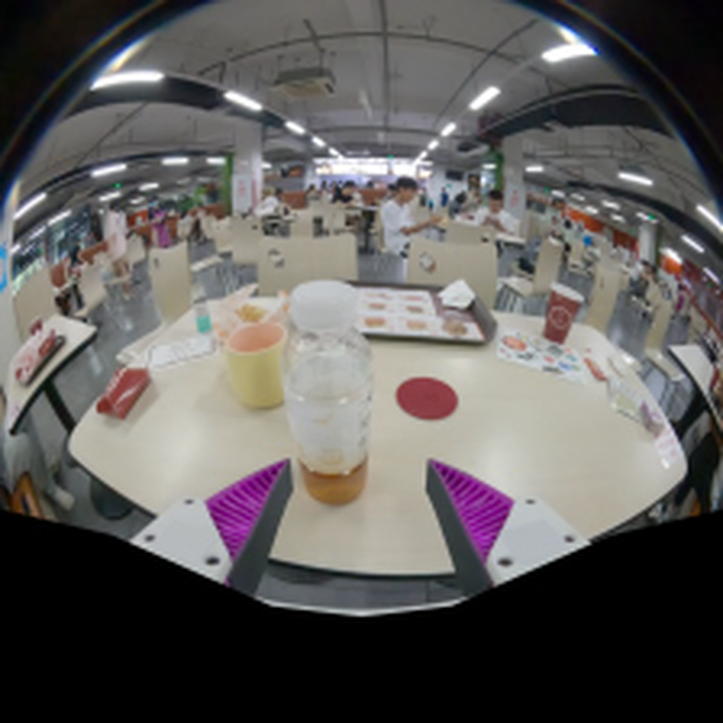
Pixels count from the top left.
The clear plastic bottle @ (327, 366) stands 0.208 meters high.
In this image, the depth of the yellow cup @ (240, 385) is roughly 0.349 meters.
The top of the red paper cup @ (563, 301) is 0.118 meters above the tabletop.
